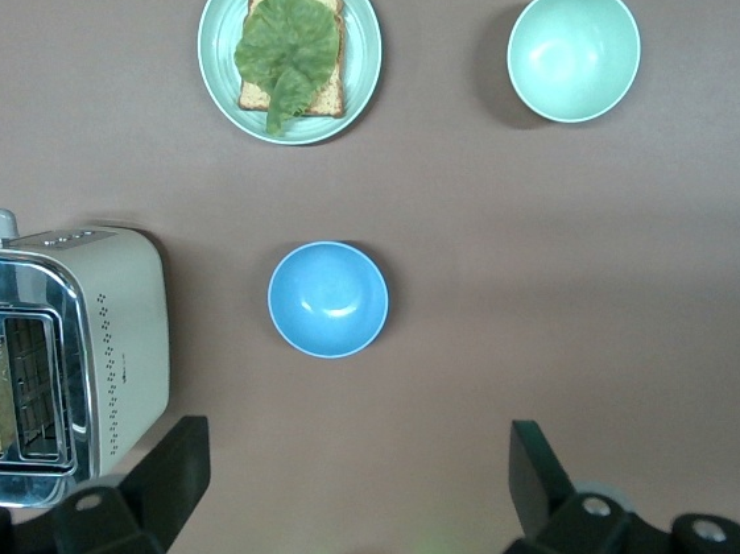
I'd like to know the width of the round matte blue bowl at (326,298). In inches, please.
5.4in.
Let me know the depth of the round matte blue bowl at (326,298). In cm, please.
62.4cm.
